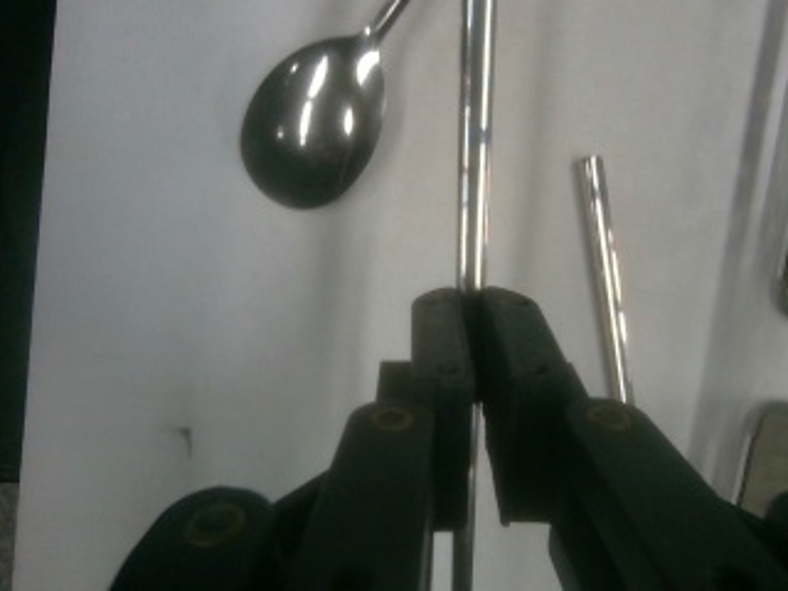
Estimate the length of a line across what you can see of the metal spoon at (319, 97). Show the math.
True span ≈ 3.4 cm
Endpoints: (261, 85), (382, 111)
Span in the image = √((382 − 261)² + (111 − 85)²) = 124 px
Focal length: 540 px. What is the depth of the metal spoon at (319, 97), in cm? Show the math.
Distance = focal length × true span / span in the image = 540 × 3.4 / 124 = 14.8 cm
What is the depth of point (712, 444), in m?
0.20
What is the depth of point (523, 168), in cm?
17.5
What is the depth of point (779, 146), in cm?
19.0
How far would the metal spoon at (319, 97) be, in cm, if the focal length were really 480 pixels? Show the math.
Distance = focal length × true span / span in the image = 480 × 3.4 / 124 = 13.2 cm
